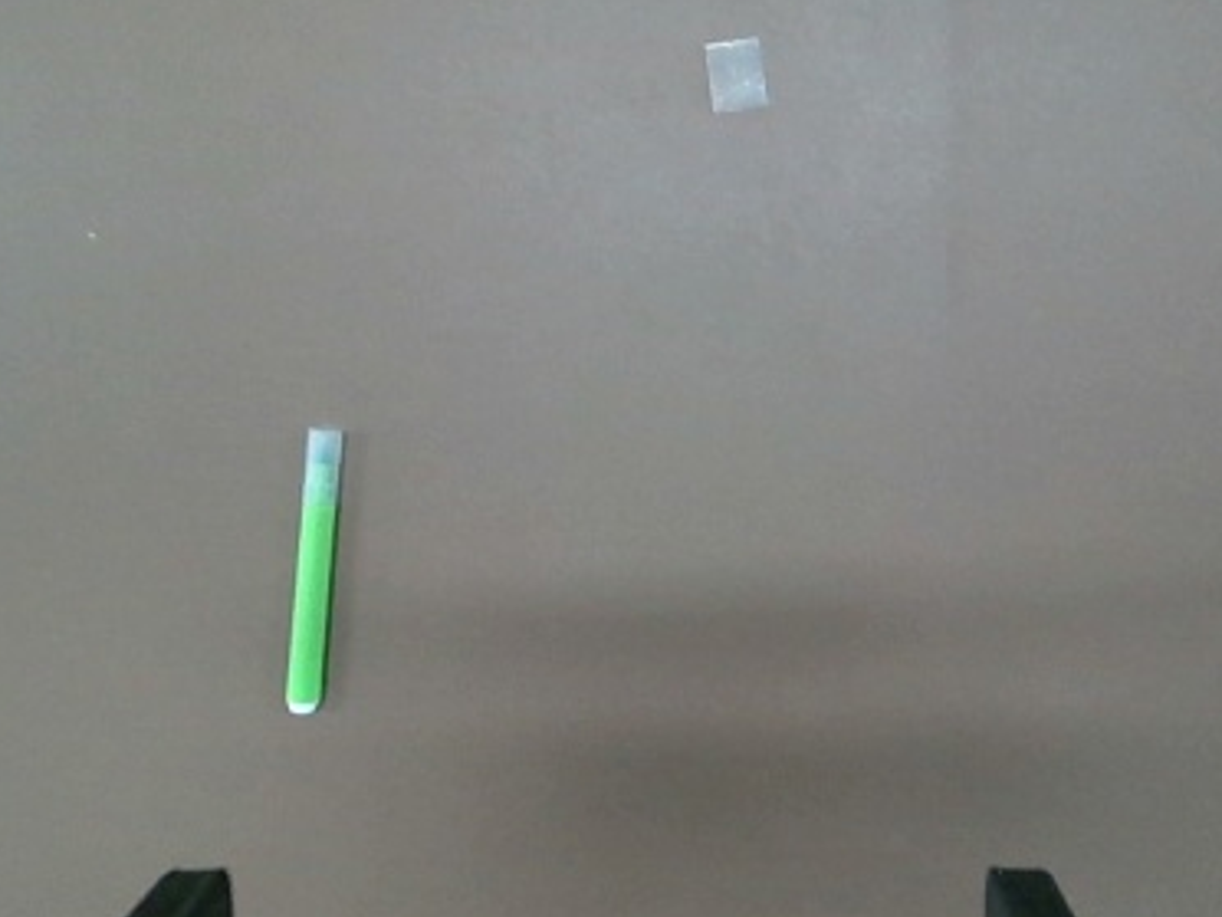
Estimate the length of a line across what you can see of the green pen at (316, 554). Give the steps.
Actual span ≈ 13.3 cm
Edges: (303, 715), (327, 430)
Span in the image = √((327 - 303)² + (715 - 430)²) = 286 px
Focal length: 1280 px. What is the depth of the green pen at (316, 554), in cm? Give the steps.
Depth = focal length · actual span / span in the image = 1280 · 13.3 / 286 = 59.5 cm
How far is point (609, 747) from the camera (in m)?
0.582
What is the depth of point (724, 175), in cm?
55.7
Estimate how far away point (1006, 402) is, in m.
0.555
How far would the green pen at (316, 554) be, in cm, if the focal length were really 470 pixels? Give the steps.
Depth = focal length · actual span / span in the image = 470 · 13.3 / 286 = 21.9 cm
